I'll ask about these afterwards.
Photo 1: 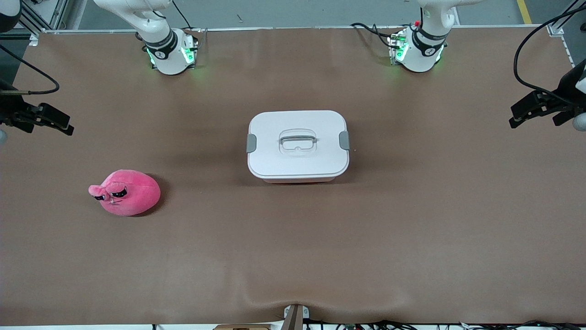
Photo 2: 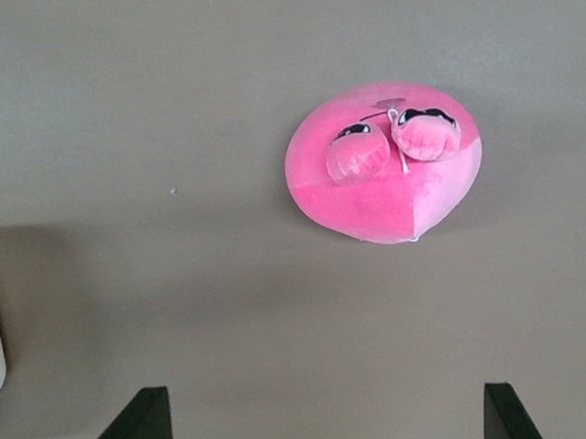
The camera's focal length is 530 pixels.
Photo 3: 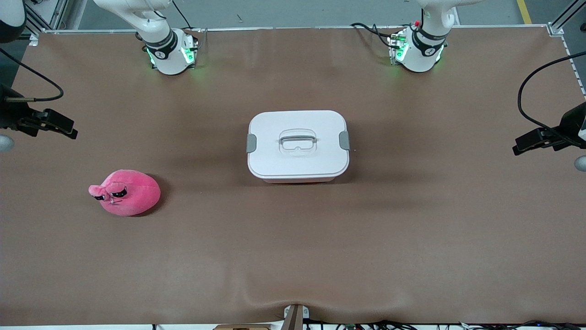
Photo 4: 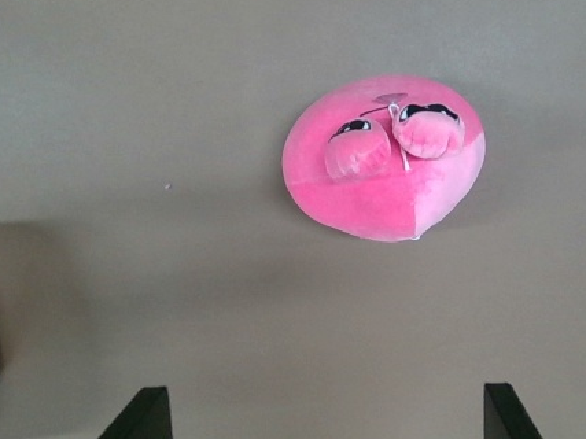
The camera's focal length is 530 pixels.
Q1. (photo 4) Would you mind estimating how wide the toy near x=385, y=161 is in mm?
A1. 177 mm

